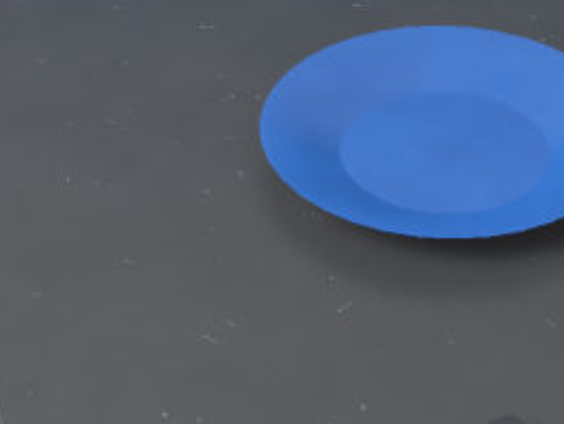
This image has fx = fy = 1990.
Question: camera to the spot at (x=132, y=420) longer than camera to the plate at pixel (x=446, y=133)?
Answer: no

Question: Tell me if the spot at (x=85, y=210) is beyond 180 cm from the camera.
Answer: no

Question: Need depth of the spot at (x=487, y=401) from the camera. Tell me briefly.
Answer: The spot at (x=487, y=401) appears at a camera distance of 100.9 cm.

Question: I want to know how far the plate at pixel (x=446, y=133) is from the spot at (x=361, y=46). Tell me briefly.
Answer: The plate at pixel (x=446, y=133) and the spot at (x=361, y=46) are 8.8 cm apart.

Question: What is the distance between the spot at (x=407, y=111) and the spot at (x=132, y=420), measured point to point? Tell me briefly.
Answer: The spot at (x=407, y=111) and the spot at (x=132, y=420) sit about 30.6 cm from each other.

